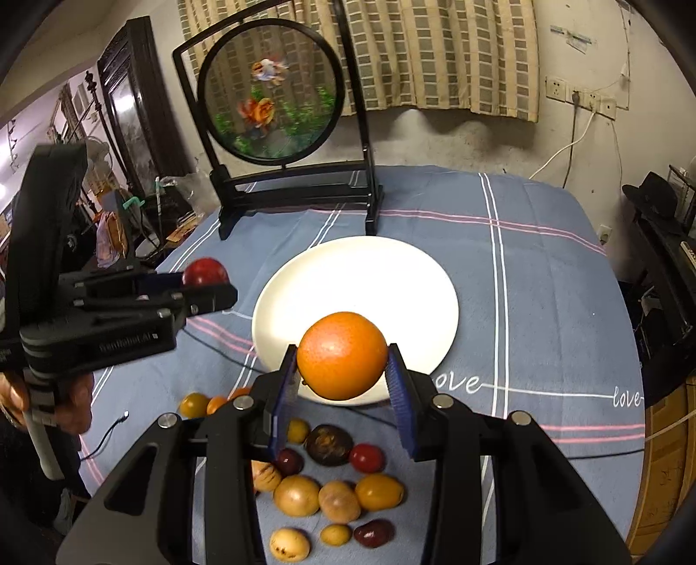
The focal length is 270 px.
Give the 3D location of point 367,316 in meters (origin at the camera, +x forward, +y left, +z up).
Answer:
(0.338, -0.029, -0.041)

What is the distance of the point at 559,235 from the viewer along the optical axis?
0.344 meters

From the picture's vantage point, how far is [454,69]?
2.046ft

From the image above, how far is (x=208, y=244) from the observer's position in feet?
1.779

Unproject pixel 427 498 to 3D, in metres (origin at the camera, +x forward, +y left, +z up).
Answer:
(0.178, -0.076, -0.198)

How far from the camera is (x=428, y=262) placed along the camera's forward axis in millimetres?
348

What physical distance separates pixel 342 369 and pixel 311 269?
0.310 metres

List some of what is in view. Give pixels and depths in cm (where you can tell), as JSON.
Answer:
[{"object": "apple", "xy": [204, 271], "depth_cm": 16.4}, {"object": "thin black cable", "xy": [106, 436]}, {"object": "orange", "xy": [341, 354], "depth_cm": 9.8}]

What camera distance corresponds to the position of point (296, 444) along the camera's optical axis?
9.55 inches

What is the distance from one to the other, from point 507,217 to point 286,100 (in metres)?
0.436

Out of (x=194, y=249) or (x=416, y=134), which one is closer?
(x=194, y=249)

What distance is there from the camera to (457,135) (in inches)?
33.98

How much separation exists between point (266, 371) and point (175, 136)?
1.622 metres

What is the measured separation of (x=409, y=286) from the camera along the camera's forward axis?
1.153 feet

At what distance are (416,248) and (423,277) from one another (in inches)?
2.99

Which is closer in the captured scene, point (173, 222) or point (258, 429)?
point (258, 429)

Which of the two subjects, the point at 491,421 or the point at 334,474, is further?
the point at 334,474

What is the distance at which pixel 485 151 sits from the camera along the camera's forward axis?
86.1 cm
